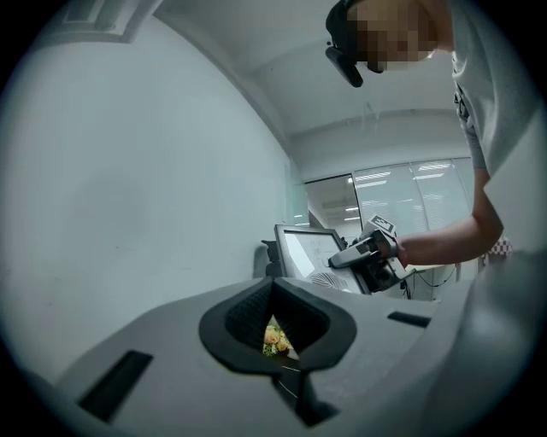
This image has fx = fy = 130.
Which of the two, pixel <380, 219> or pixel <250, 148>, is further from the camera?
pixel <250, 148>
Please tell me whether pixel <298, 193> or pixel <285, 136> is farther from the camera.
pixel <285, 136>
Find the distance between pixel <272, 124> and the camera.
1.94 metres
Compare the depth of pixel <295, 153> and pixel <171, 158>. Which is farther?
pixel <295, 153>
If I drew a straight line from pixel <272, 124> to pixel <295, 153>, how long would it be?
0.87 metres
